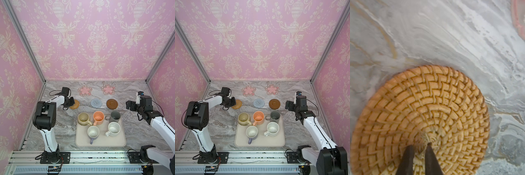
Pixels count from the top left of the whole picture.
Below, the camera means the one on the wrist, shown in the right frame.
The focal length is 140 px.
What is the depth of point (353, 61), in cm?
8.4
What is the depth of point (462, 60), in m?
0.108
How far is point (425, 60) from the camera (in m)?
0.099
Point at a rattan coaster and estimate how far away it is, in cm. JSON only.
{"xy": [419, 107], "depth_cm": 9.5}
